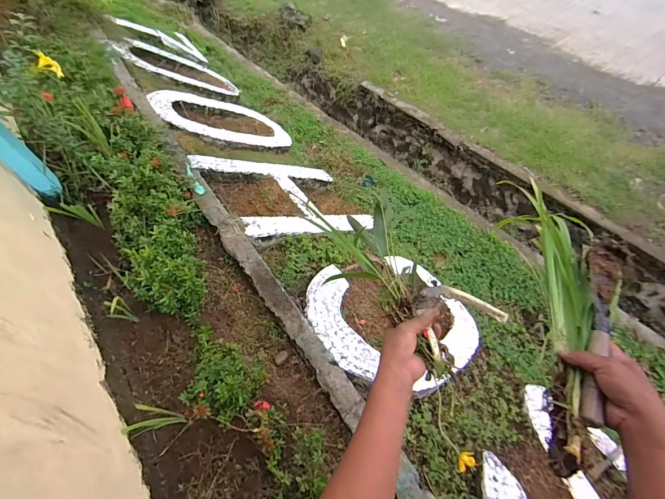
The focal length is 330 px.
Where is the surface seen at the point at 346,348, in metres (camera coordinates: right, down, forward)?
(0.064, 0.441, 1.456)

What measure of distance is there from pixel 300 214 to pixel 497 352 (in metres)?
1.640

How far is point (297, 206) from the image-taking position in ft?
7.473

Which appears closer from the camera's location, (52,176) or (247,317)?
(247,317)

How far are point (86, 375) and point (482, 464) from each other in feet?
4.784

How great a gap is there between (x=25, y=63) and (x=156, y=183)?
62.3cm

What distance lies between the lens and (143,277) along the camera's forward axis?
4.397 feet

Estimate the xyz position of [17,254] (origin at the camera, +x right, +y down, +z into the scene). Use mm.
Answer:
(-1049, 18, 1091)

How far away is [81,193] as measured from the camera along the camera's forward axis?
6.187ft

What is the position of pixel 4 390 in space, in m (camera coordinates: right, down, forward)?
(-0.710, 0.306, 0.708)

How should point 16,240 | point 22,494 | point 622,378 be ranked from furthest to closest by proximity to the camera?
point 16,240, point 22,494, point 622,378

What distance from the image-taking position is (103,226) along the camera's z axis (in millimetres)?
1746

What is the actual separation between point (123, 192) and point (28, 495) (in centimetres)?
119.6

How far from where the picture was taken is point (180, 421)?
1.223 m

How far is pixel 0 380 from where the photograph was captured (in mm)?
713

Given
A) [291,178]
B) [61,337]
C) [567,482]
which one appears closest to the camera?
[61,337]

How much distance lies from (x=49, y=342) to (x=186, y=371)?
0.513 metres

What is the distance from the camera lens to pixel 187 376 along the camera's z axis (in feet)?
4.417

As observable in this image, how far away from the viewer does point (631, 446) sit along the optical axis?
1.153 feet

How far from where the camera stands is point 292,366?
1332 mm

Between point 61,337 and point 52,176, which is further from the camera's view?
point 52,176

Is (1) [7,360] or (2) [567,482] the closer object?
(1) [7,360]

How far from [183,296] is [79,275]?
616 millimetres
